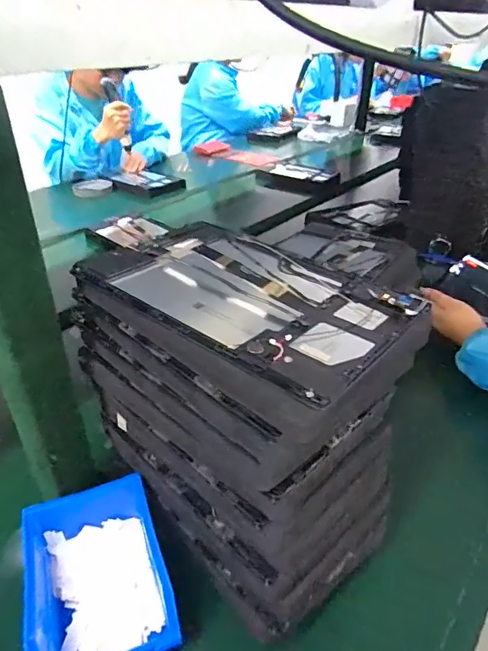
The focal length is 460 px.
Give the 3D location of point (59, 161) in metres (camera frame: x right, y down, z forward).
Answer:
(-0.619, -0.549, 1.545)

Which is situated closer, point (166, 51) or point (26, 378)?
point (26, 378)

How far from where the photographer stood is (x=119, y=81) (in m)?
1.607

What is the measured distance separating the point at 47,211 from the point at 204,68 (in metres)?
1.248

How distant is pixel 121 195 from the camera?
1451 mm

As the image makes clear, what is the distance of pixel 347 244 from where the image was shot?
0.639 meters

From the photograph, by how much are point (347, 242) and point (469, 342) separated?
0.234 metres

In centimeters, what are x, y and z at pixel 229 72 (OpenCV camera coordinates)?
(-7.5, -132.4, 240.8)

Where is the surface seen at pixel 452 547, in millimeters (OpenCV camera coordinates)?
(198, 211, 436)

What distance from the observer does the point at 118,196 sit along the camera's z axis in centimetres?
145.4

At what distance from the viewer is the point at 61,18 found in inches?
12.72

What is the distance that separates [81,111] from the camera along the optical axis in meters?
1.555

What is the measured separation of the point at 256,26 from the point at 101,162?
4.677ft

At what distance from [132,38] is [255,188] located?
52.68 inches

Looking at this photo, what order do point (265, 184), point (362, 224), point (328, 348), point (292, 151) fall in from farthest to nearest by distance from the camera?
1. point (292, 151)
2. point (265, 184)
3. point (362, 224)
4. point (328, 348)

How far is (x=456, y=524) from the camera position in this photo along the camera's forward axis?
0.453 meters

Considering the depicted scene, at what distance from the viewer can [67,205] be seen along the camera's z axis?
5.207ft

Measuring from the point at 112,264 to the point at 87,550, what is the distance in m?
0.272

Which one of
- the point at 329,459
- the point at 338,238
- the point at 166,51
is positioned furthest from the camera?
the point at 338,238

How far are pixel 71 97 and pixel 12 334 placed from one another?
148.0 centimetres

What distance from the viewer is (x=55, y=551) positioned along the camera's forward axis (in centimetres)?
43.2

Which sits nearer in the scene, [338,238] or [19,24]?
[19,24]

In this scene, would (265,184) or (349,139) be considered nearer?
(265,184)
